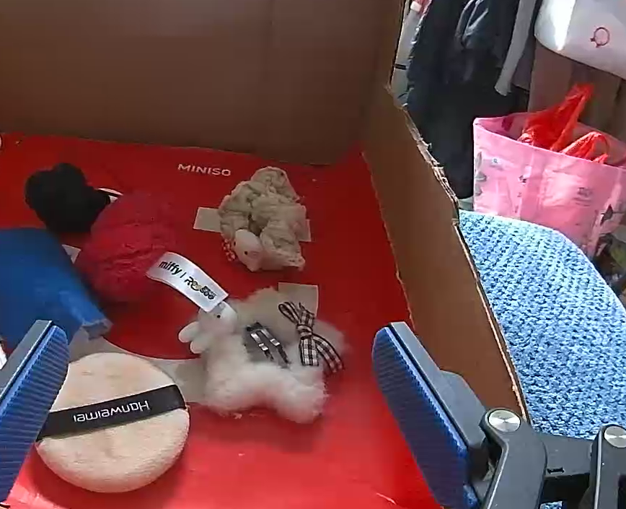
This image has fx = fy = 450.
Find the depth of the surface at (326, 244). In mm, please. 246mm
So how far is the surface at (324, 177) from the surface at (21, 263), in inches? 7.7in
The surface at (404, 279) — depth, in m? 0.187m
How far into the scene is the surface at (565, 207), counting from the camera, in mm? 654mm
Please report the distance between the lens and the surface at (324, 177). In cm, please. 29.5cm
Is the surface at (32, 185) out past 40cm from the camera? no
